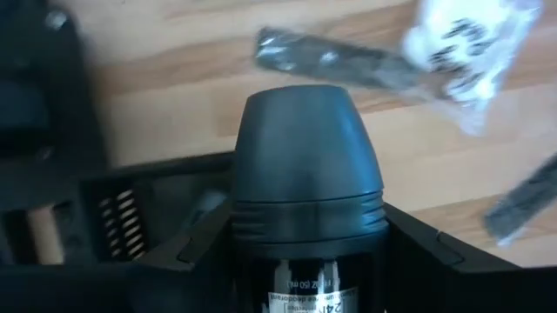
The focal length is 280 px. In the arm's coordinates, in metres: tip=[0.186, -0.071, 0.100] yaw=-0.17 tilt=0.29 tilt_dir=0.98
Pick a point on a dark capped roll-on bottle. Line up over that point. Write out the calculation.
Dark capped roll-on bottle: at (305, 205)
Where the gripper would land: (306, 208)
Gap right in the image: about -0.008 m
Gap up in the image: about 0.011 m
Image right, in the arm's axes = (cos(yaw), sin(yaw)) = (cos(-0.17), sin(-0.17)) = (0.986, -0.169)
Image up, in the arm's axes = (-sin(yaw), cos(yaw)) = (0.169, 0.986)
Move = gap right * image right + gap up * image up = -0.008 * (0.986, -0.169) + 0.011 * (0.169, 0.986) = (-0.006, 0.012) m
New position = tip + move = (0.186, -0.071) + (-0.006, 0.012) = (0.180, -0.059) m
Distance to move = sqrt((-0.006)^2 + 0.012^2) = 0.013 m
Lined up already (within 0.02 m)? 0.013 < 0.02, so yes
